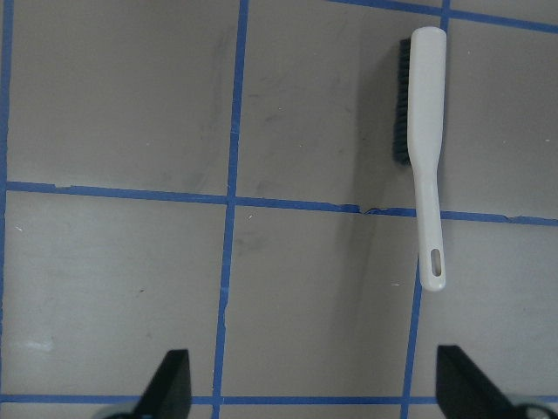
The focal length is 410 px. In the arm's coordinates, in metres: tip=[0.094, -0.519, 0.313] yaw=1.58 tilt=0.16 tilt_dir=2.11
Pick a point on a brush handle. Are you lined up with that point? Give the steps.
Brush handle: at (427, 67)
Where the gripper would land: (256, 255)
Offset right in the image ≈ 0.181 m
Offset up in the image ≈ 0.198 m
Image right, in the arm's axes = (cos(yaw), sin(yaw)) = (cos(1.58), sin(1.58)) = (-0.009, 1.000)
Image up, in the arm's axes = (-sin(yaw), cos(yaw)) = (-1.000, -0.009)
Move = offset right × image right + offset up × image up = 0.181 × (-0.009, 1.000) + 0.198 × (-1.000, -0.009) = (-0.200, 0.179) m
Goal = tip + move = (0.094, -0.519) + (-0.200, 0.179) = (-0.106, -0.340) m
Distance to move = √((-0.200)² + 0.179²) = 0.268 m
Lined up (within 0.02 m)? 0.268 ≥ 0.02, so no
